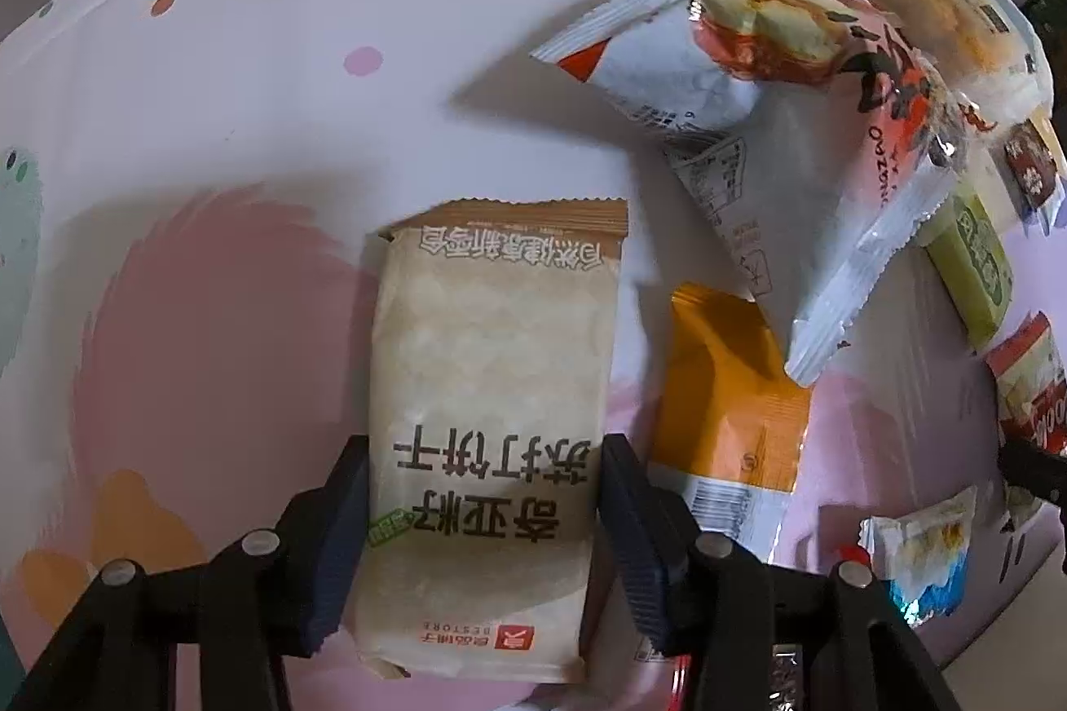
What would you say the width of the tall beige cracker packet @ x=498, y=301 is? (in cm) 5.1 cm
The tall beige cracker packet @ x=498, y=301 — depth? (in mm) 112 mm
